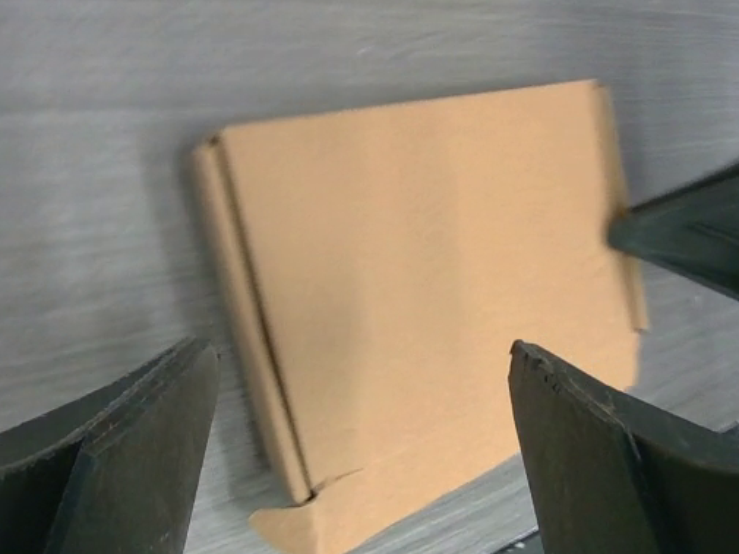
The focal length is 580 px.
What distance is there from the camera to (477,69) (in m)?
0.283

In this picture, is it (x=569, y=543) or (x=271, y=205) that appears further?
(x=271, y=205)

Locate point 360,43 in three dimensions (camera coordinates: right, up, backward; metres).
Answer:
(-0.004, 0.102, -0.250)

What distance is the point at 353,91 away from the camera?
9.77 inches

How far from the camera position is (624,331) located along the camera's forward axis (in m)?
0.297

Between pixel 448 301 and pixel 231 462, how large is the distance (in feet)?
0.350

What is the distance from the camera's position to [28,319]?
0.188m

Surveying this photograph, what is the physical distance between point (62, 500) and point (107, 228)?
0.470 ft

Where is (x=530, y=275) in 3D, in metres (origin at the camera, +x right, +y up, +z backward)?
(0.073, 0.001, -0.259)

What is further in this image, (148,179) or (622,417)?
(148,179)

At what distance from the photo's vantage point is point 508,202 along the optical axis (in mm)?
252

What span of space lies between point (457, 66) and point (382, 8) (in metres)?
0.046

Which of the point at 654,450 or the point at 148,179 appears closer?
the point at 654,450

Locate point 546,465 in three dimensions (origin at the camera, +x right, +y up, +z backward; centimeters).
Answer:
(3.7, -3.9, -11.7)

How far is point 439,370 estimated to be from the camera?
232 millimetres

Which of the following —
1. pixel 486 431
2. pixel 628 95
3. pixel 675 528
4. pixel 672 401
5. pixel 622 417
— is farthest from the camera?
pixel 672 401

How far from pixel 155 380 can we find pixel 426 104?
0.161 metres

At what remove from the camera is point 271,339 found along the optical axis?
0.198m

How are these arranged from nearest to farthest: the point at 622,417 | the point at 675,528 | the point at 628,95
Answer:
1. the point at 675,528
2. the point at 622,417
3. the point at 628,95

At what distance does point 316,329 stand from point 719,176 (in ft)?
0.671

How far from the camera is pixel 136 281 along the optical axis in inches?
8.07

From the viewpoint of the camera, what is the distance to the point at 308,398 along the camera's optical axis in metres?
0.203

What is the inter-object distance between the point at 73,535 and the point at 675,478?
0.078 m
